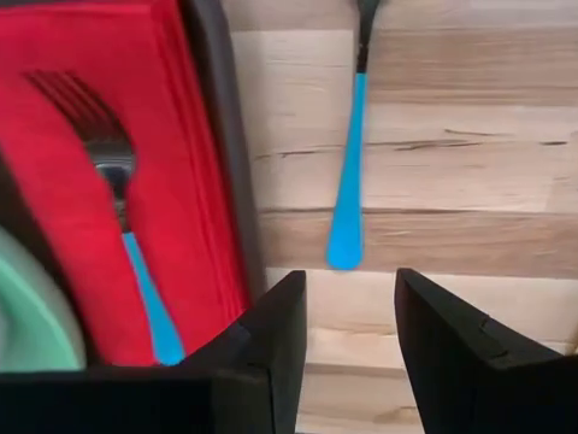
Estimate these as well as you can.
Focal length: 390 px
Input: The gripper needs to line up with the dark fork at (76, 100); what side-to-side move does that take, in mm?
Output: Maybe 124mm to the left.
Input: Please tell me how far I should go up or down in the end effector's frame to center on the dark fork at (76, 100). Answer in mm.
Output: It's 43mm up in the gripper's frame.
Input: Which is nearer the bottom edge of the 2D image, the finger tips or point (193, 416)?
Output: Point (193, 416) is nearer the bottom of the 2D image than the finger tips.
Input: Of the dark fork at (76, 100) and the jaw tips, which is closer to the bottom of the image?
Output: The jaw tips are nearer the bottom of the image than the dark fork at (76, 100).
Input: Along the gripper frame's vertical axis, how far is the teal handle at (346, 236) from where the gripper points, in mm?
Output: Move 32mm down.
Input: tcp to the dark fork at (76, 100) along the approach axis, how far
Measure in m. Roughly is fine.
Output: 0.10m along the approach axis.
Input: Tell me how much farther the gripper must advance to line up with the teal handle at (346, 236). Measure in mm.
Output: Approximately 108mm.
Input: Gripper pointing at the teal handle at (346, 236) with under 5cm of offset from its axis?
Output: yes
